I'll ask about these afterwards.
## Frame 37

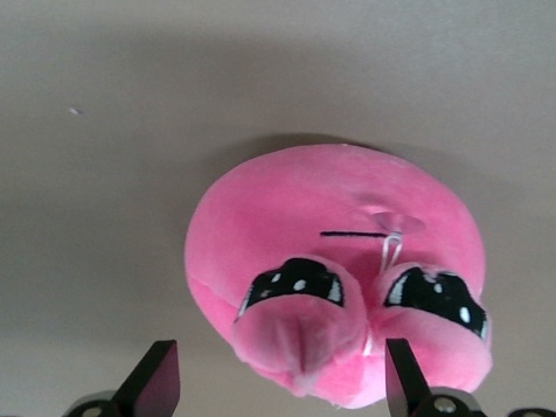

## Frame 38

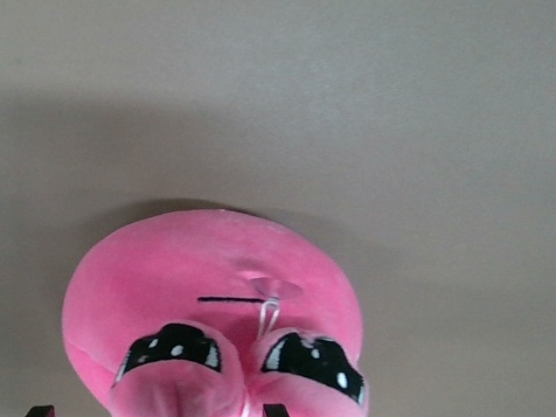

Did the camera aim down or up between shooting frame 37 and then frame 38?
up

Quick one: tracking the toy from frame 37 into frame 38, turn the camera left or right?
left

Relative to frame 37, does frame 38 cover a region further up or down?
up

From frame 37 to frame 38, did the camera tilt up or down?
up

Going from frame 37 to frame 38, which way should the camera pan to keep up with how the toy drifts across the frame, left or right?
left

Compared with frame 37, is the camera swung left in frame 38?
no

